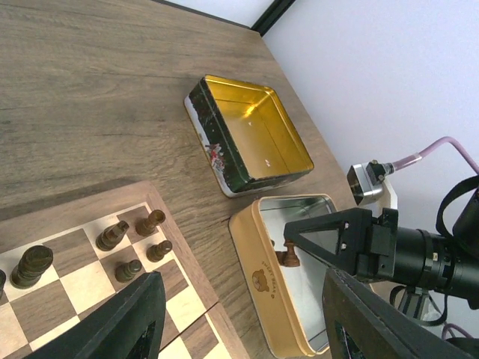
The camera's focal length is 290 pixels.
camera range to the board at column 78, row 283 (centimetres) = 22.1
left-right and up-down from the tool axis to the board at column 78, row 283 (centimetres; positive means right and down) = (-12.5, 9.2)
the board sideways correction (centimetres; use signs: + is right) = -12.5
